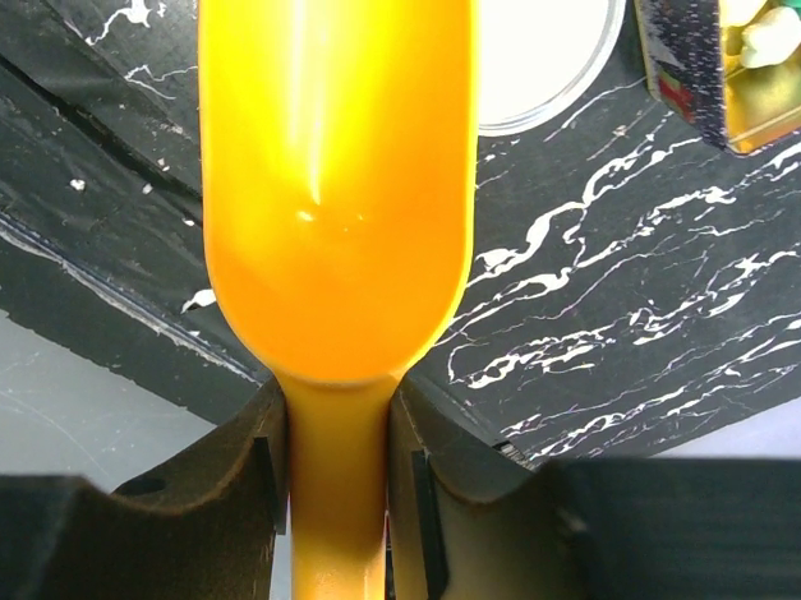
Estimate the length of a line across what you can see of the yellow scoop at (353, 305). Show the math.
Real size ≈ 5.2 cm
Opposite edges: (222, 307), (457, 304)
Size in pixels = √((457 − 222)² + (307 − 304)²) = 235 px
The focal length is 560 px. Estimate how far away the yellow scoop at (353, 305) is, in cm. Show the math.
Distance from the camera = focal length × real size ÷ size in pixels = 560 × 5.2 ÷ 235 = 12.4 cm
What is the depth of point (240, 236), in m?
0.126
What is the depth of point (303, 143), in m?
0.130
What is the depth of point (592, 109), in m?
0.260
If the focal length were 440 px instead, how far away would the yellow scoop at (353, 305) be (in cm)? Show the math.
Distance from the camera = focal length × real size ÷ size in pixels = 440 × 5.2 ÷ 235 = 9.7 cm
